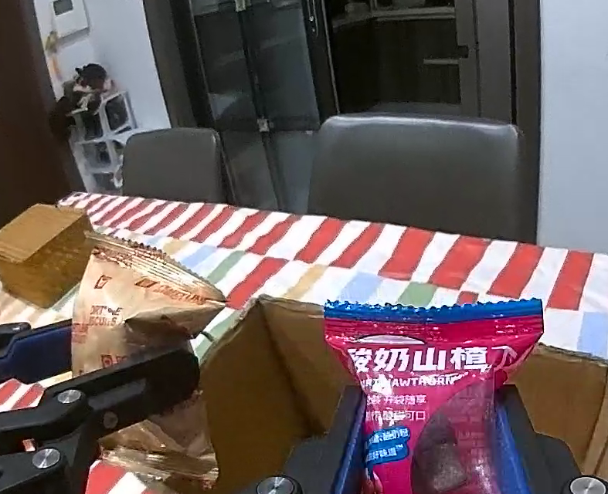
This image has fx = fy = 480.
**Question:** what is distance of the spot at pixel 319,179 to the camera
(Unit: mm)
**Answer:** 819mm.

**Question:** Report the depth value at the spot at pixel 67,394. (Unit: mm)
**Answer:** 113mm.

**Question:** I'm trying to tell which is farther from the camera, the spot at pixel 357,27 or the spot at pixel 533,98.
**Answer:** The spot at pixel 357,27.

